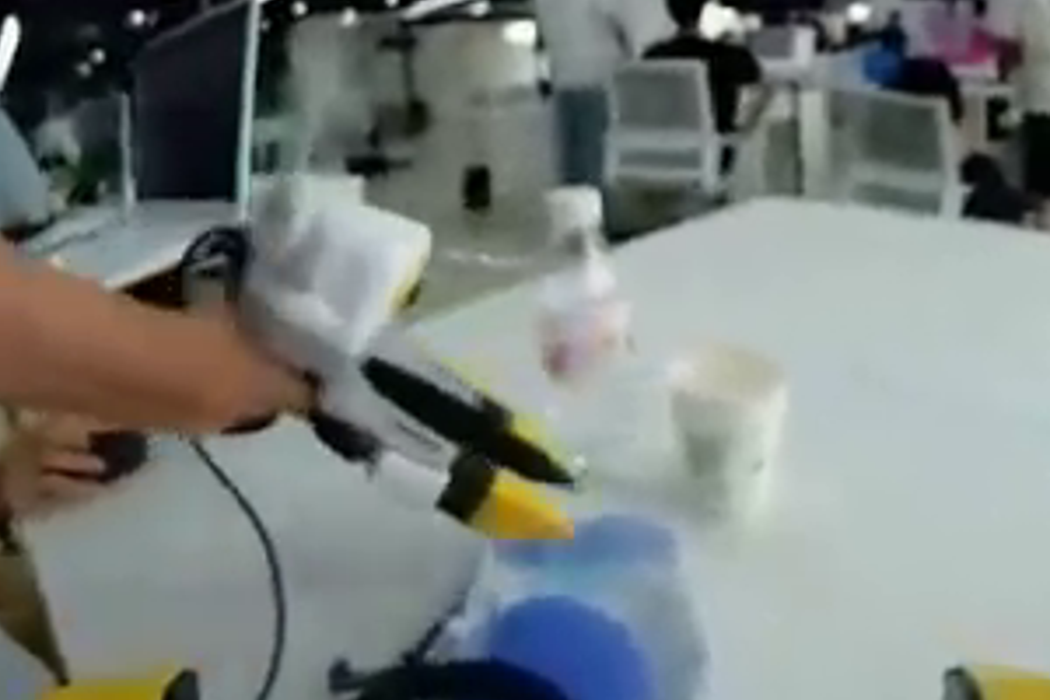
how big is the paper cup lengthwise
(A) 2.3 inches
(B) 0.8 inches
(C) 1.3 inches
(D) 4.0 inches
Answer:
(D) 4.0 inches
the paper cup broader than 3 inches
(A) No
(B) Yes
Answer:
(A) No
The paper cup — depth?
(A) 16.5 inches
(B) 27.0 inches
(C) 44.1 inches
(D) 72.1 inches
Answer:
(A) 16.5 inches
